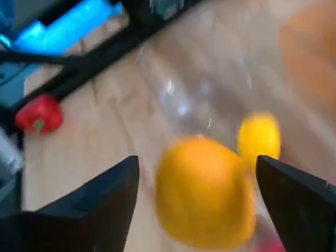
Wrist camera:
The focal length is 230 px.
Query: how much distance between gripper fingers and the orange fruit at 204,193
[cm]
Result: 1.2 centimetres
